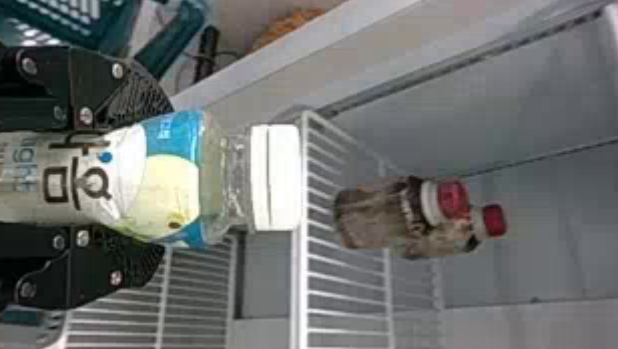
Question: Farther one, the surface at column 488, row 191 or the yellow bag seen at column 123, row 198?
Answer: Yellow bag not found

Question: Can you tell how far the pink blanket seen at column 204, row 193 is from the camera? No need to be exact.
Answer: Can't see any pink blanket

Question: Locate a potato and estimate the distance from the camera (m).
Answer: Not in the image

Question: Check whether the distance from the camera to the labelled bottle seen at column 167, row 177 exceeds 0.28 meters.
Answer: No

